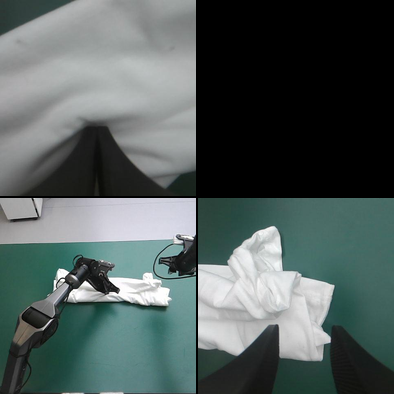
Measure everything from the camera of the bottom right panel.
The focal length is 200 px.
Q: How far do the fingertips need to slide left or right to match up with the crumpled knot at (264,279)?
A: Left: 47 mm.
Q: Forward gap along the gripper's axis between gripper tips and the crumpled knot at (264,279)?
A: 125 mm.
